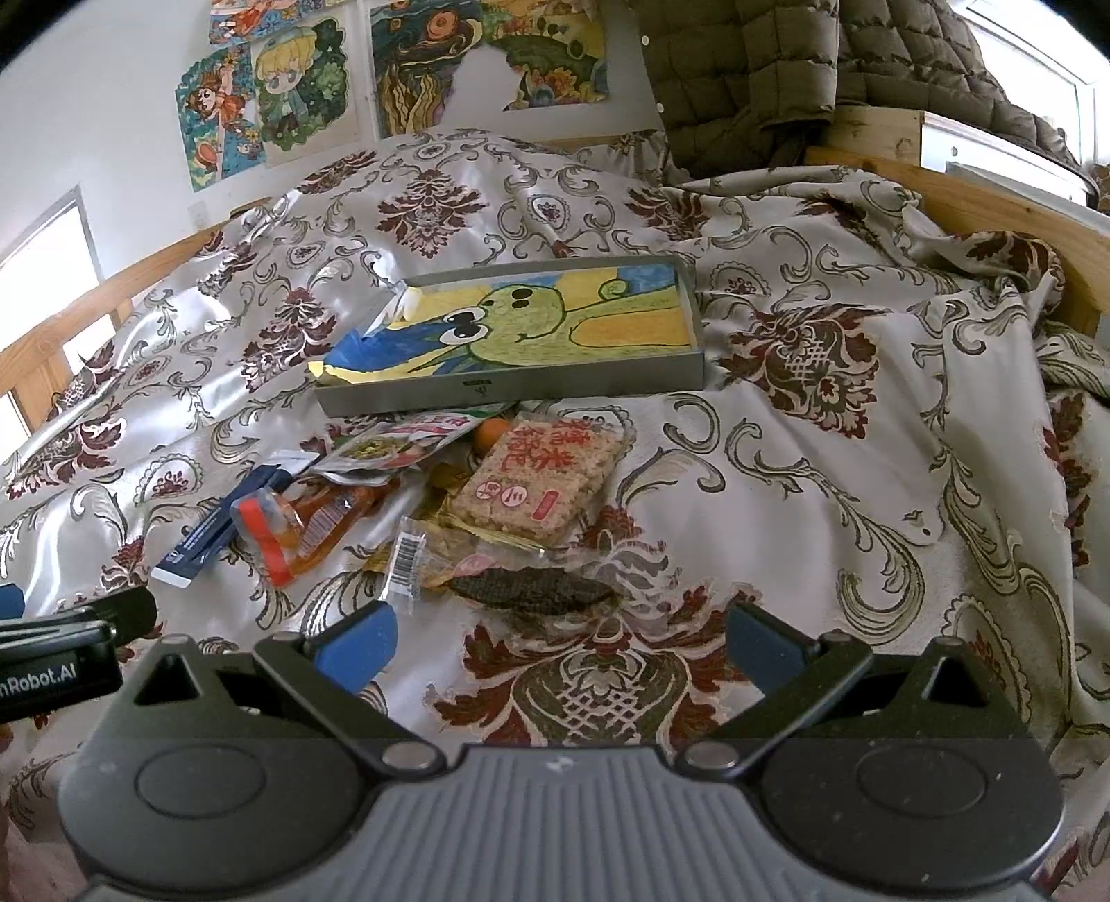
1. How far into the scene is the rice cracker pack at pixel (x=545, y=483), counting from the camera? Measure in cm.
About 30.8 cm.
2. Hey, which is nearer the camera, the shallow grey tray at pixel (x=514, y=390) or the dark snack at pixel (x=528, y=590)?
The closer one is the dark snack.
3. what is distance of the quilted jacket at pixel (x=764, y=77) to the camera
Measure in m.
Looks like 0.501 m.
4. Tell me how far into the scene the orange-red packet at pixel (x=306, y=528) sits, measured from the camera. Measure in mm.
That's 321 mm.
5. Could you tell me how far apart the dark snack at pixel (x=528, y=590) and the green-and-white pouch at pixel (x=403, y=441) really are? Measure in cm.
I get 15.7 cm.
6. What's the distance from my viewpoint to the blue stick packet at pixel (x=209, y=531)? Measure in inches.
Its depth is about 12.2 in.
